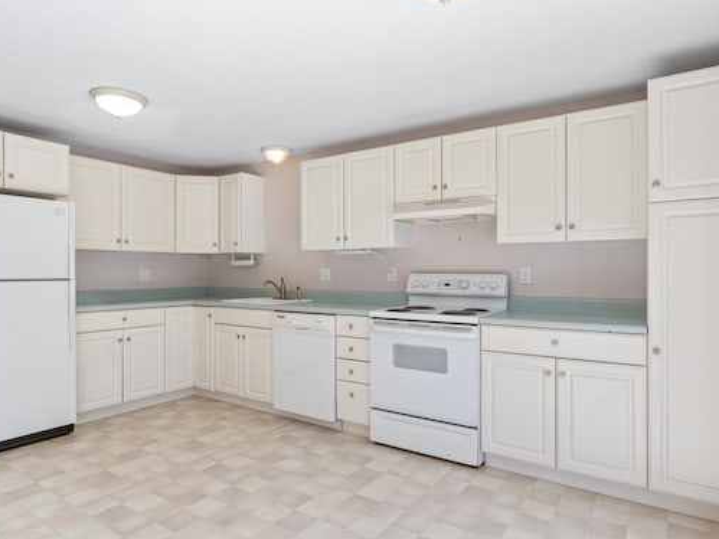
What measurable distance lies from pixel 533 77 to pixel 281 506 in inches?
103

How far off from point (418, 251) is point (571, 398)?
5.17 ft

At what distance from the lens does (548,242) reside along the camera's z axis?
3.02 m

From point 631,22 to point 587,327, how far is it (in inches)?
55.8

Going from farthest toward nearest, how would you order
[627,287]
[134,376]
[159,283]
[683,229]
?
[159,283] > [134,376] > [627,287] > [683,229]

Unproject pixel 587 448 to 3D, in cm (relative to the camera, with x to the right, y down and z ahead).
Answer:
(117, 92, 250)

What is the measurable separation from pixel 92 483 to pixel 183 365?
1687 millimetres

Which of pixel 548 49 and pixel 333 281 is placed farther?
pixel 333 281

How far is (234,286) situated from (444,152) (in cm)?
267

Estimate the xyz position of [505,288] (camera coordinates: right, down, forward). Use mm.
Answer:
(973, 130, 3263)

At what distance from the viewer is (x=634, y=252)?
9.44 ft

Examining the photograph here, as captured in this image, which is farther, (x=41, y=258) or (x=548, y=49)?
(x=41, y=258)

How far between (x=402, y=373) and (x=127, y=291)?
2760 millimetres

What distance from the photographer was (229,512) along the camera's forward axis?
7.58 feet

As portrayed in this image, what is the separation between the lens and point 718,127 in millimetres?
2211

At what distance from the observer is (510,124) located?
9.86 ft

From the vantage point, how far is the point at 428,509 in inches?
92.6

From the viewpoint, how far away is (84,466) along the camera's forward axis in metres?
2.83

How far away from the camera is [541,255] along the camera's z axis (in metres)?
3.19

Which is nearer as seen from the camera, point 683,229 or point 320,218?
point 683,229

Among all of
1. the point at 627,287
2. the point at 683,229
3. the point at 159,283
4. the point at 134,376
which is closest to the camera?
the point at 683,229

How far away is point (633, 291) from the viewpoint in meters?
2.88

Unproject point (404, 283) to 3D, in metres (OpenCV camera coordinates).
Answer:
(0.35, 0.11, 3.81)
